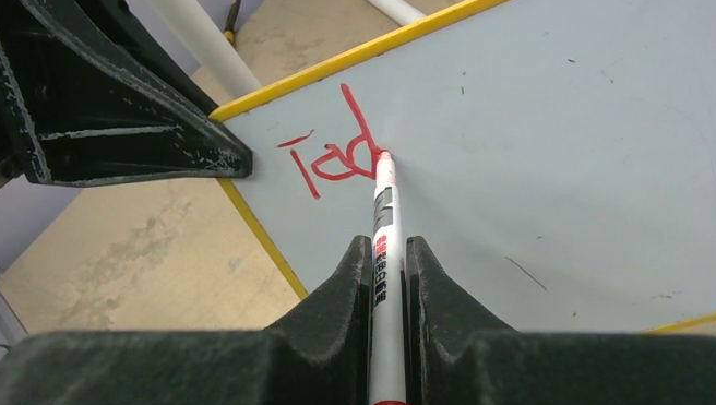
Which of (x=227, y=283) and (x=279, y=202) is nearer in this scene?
(x=279, y=202)

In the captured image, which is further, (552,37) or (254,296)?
(254,296)

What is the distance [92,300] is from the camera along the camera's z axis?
52.7 cm

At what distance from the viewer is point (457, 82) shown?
19.1 cm

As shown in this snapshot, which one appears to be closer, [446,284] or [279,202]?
[446,284]

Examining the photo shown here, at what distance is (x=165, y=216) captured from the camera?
1.827 ft

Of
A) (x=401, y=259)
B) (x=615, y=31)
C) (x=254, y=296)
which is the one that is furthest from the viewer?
(x=254, y=296)

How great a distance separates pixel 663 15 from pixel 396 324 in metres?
0.157

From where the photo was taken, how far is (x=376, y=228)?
6.52 inches

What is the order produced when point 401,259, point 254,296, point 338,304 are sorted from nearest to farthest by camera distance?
point 338,304, point 401,259, point 254,296

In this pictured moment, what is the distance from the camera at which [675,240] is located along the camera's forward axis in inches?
8.49

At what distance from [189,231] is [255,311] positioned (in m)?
0.151

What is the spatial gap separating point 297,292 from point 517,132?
0.141 m

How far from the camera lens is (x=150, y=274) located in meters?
0.510

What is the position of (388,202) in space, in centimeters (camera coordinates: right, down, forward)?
(1.1, 0.0, 17.6)

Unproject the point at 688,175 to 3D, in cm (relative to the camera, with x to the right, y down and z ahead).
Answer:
(14.7, -1.2, 19.8)

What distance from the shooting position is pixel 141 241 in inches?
21.61

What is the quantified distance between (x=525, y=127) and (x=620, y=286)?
0.106 meters

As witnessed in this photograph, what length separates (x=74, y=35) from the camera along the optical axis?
175mm

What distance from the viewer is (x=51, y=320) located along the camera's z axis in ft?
1.764

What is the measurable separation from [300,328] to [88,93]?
16.0 cm

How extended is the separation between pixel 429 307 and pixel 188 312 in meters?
0.405

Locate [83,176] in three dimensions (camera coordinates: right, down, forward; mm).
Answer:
(-117, -11, 212)
